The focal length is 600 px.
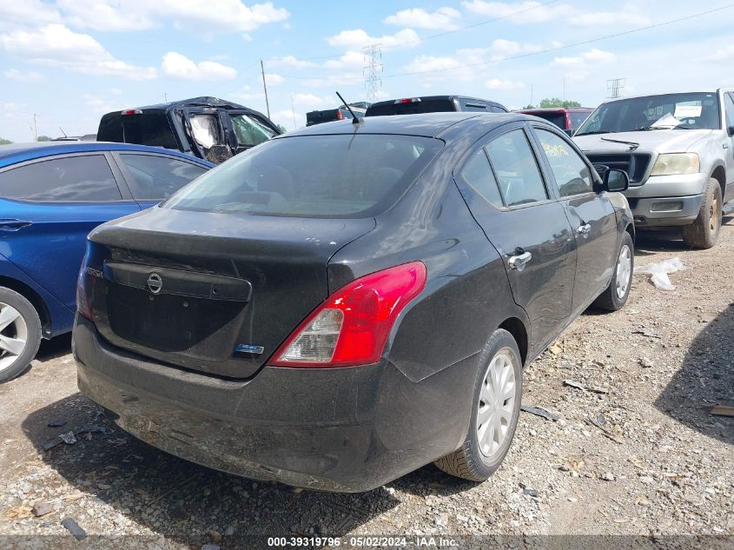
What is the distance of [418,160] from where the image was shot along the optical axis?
2.67 metres

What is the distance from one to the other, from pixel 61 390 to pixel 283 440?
96.1 inches

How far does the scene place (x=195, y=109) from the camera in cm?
841

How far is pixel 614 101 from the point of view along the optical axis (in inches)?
325

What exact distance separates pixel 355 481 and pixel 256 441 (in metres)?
0.37

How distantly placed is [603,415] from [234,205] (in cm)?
234

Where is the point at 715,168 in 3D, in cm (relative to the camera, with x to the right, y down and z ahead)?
(412, -126, 706)

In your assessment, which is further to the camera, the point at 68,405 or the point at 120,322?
the point at 68,405

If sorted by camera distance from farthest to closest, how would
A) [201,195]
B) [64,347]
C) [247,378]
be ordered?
1. [64,347]
2. [201,195]
3. [247,378]

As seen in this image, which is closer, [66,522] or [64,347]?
[66,522]

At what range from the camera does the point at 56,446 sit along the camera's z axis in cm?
308

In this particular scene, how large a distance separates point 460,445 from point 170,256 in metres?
1.37

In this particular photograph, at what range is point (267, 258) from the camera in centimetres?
209

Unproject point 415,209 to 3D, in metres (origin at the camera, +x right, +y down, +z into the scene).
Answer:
(0.20, -0.26, 2.40)

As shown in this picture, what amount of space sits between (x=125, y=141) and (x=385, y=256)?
293 inches

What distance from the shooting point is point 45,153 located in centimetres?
433

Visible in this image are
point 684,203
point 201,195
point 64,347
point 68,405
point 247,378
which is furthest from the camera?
point 684,203

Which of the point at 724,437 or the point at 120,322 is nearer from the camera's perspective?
the point at 120,322

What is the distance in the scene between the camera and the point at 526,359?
10.1 ft

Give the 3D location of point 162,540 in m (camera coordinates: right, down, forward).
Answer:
(-0.81, 1.05, 2.37)

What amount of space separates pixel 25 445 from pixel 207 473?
1061 millimetres

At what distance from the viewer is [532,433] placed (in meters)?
3.21

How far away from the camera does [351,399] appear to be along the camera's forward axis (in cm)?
199
